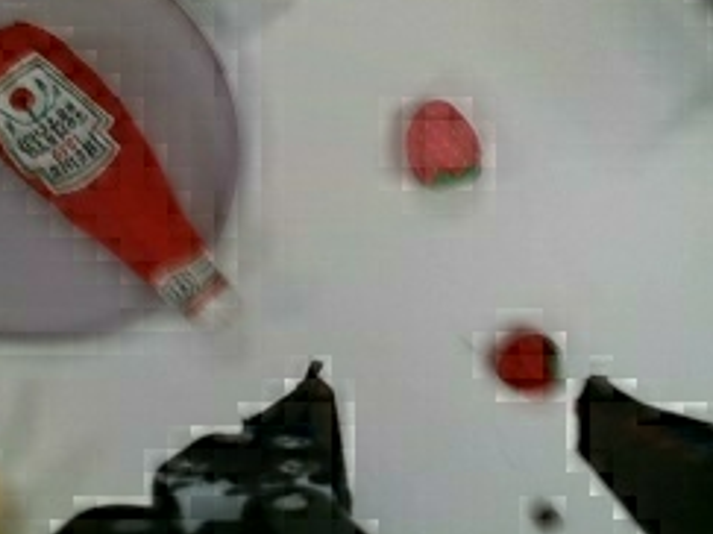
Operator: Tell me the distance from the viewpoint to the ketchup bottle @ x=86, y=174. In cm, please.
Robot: 50.0 centimetres.
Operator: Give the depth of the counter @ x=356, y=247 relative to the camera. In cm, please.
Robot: I'd estimate 55.3 centimetres.
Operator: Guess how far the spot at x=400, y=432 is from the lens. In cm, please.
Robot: 55.5 centimetres, roughly.
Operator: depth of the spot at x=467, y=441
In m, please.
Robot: The depth is 0.559 metres.
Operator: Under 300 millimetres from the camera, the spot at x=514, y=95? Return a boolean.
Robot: False
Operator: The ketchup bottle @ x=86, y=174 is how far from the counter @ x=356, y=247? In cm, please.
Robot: I get 16.6 centimetres.
